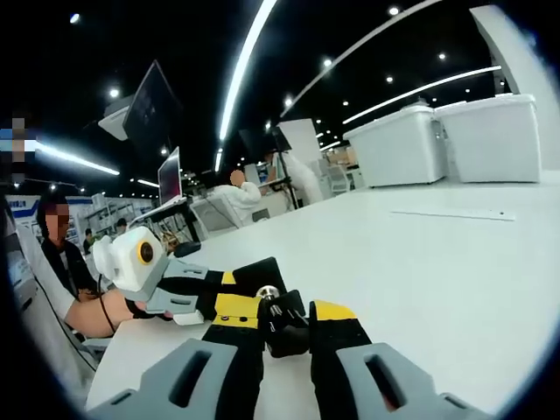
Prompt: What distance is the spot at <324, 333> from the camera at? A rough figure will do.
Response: 3 inches

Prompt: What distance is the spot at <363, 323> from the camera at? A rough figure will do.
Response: 5 inches

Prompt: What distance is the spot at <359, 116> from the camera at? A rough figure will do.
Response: 188 inches

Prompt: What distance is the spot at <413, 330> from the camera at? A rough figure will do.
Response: 4 inches

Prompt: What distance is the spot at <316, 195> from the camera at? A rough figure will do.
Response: 86 inches

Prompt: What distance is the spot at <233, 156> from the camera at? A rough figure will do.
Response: 196 inches

